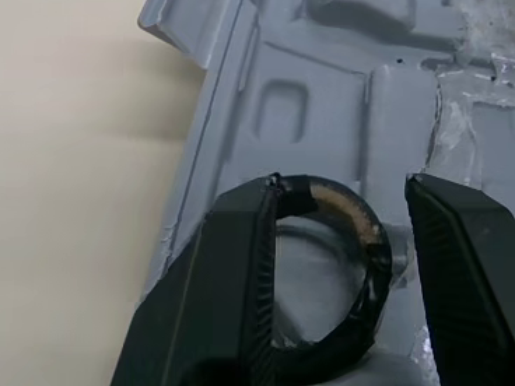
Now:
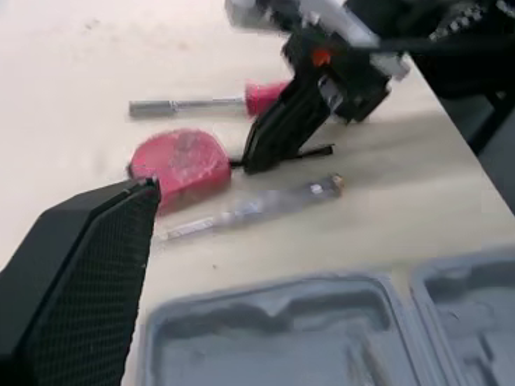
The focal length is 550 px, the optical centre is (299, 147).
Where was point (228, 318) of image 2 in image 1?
out of view
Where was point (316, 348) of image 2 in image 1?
out of view
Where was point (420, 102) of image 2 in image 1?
out of view
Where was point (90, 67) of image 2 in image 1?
out of view
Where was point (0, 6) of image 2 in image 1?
out of view
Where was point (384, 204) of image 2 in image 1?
out of view
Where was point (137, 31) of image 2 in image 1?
out of view
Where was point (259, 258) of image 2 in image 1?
out of view
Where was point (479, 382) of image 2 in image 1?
out of view
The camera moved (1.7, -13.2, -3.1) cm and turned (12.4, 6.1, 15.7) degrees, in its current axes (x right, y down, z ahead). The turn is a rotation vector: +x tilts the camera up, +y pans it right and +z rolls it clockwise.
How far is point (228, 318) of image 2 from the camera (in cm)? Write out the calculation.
In image 1: out of view, so can't triangulate
Depth ≈ 26.4 cm
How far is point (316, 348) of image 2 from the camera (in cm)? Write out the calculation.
In image 1: out of view, so can't triangulate
Depth ≈ 25.8 cm
